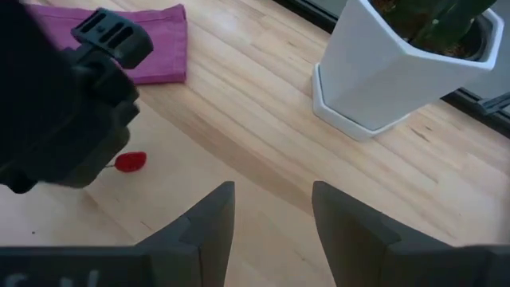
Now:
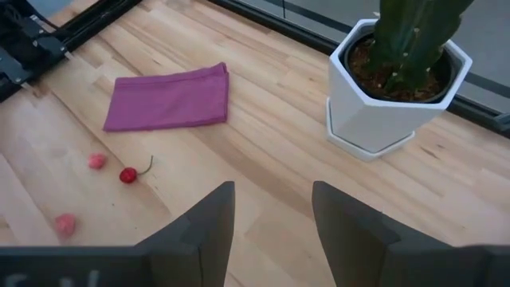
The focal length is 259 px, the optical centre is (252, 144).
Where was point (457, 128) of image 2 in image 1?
[441, 111]
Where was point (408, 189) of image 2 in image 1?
[403, 173]
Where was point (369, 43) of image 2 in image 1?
out of view
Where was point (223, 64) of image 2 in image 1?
[182, 7]
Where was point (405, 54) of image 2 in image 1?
out of view
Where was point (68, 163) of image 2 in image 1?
out of view
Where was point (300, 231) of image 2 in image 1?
[288, 226]
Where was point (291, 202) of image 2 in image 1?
[275, 189]
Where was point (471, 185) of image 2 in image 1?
[460, 170]
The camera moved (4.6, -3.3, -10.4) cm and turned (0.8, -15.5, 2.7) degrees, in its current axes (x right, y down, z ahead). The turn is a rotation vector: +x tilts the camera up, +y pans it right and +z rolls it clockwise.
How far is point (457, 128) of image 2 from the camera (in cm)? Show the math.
Match in image 1: (441, 111)
Lens distortion: small
Without the rotation = (441, 111) rotated by (-0.8, 15.5, -2.7) degrees = (576, 92)
Shift in x = 576 - 457 = 119 px
Pixels from centre = 576 - 252 = 324 px
Depth = (focal length × move right - pixels from centre × move ahead) / shift = (259 × 4.6 - 324 × (-10.4)) / 119 = (1191.4 - (-3369.6)) / 119 = 4561 / 119 = 38.3 cm
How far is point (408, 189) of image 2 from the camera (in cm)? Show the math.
Match in image 1: (403, 173)
Lens distortion: small
Without the rotation = (403, 173) rotated by (-0.8, 15.5, -2.7) degrees = (520, 173)
Shift in x = 520 - 408 = 112 px
Pixels from centre = 520 - 252 = 268 px
Depth = (focal length × move right - pixels from centre × move ahead) / shift = (259 × 4.6 - 268 × (-10.4)) / 112 = (1191.4 - (-2787.2)) / 112 = 3978.6 / 112 = 35.5 cm
